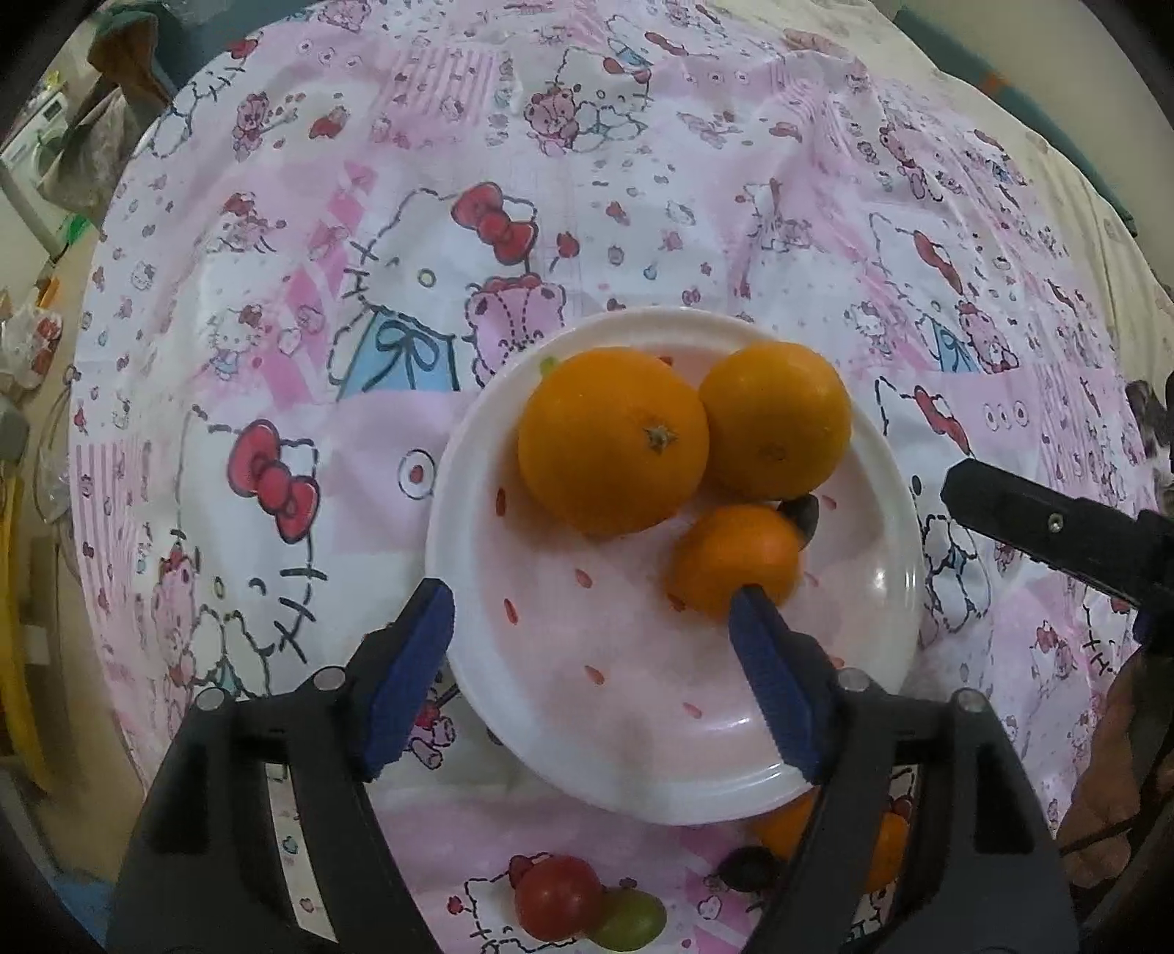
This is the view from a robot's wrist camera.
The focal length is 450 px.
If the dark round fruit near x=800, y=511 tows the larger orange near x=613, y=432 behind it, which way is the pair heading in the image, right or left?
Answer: right
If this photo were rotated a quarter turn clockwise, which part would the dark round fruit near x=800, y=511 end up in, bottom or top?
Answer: bottom
